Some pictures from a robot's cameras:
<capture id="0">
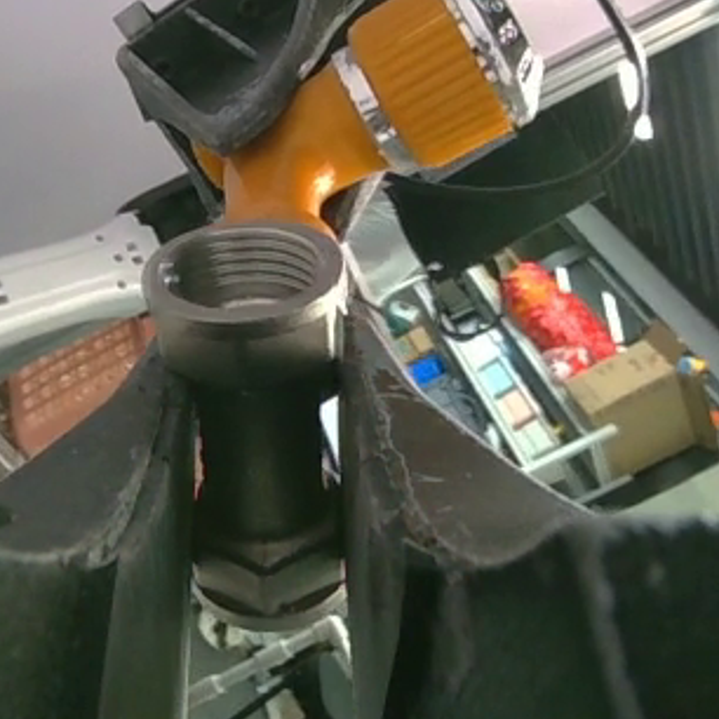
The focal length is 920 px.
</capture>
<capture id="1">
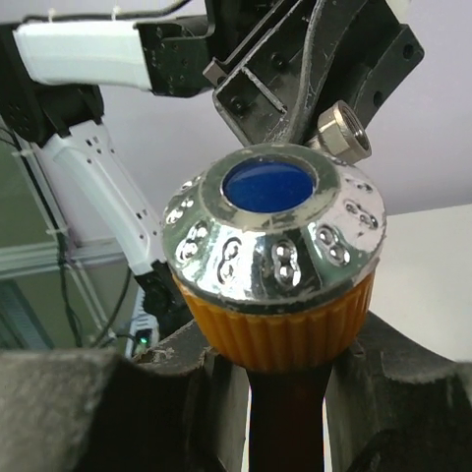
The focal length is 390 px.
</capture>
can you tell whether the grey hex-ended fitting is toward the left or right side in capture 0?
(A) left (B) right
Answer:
(A) left
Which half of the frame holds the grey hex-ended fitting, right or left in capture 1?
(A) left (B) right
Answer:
(B) right
